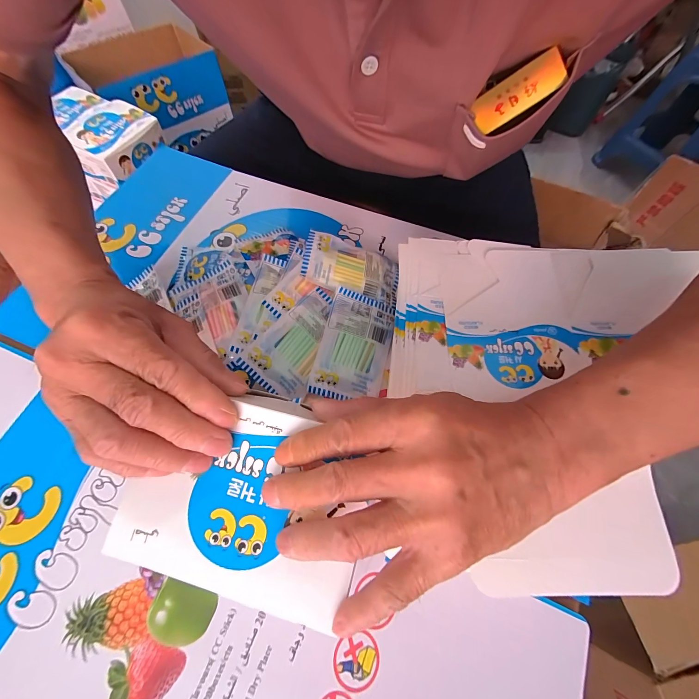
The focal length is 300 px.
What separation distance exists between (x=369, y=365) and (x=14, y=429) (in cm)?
32.0

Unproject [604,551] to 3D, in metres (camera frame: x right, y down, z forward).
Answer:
(0.191, 0.151, 0.226)

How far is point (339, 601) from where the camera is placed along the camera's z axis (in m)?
0.161

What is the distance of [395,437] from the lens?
0.475 feet

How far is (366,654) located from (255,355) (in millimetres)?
231

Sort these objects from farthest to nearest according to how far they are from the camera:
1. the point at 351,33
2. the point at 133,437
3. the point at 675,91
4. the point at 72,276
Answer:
the point at 675,91 > the point at 72,276 > the point at 351,33 > the point at 133,437

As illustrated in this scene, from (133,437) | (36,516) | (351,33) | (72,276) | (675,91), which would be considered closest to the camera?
(133,437)

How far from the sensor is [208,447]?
0.175m

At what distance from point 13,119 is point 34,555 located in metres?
0.328

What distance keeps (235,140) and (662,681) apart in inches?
37.02

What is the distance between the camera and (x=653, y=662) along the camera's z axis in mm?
402

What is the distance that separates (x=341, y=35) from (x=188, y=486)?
302mm

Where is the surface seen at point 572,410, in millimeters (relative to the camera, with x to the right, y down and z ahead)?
(118, 32, 160)

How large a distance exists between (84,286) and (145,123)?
56.6 centimetres

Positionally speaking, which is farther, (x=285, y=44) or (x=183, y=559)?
(x=285, y=44)

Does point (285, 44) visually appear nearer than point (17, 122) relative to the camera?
Yes

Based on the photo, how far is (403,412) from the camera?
147mm

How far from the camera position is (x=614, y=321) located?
250 millimetres

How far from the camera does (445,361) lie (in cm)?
24.0

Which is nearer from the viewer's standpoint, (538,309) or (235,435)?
(235,435)

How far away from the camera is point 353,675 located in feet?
0.674

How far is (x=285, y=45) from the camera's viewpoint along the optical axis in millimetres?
199

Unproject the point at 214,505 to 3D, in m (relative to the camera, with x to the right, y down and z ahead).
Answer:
(-0.080, 0.092, 0.179)
